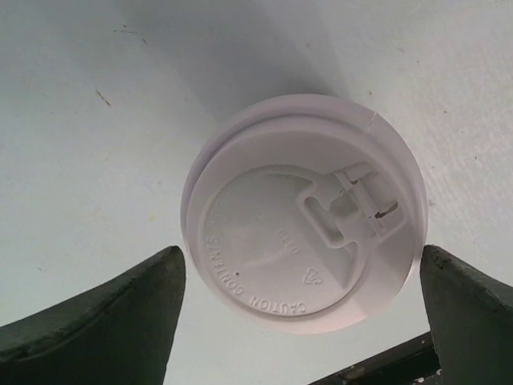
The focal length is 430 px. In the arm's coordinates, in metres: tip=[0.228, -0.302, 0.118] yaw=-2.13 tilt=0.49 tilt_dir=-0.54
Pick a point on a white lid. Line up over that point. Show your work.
White lid: pixel (303, 205)
Going straight down, the gripper lands at: (302, 252)
Offset right in the picture ≈ 0.000 m
Offset up in the picture ≈ 0.017 m
Picture right, in the arm's axes = (cos(yaw), sin(yaw)) = (cos(-2.13), sin(-2.13)) = (-0.531, -0.848)
Picture up, in the arm's axes = (-sin(yaw), cos(yaw)) = (0.848, -0.531)
Move = offset right × picture right + offset up × picture up = 0.000 × (-0.531, -0.848) + 0.017 × (0.848, -0.531) = (0.014, -0.009) m
New position = tip + move = (0.228, -0.302) + (0.014, -0.009) = (0.242, -0.311) m
Distance to move = √(0.014² + (-0.009)²) = 0.017 m
Lined up to begin with (within 0.02 m)? 0.017 < 0.02, so yes
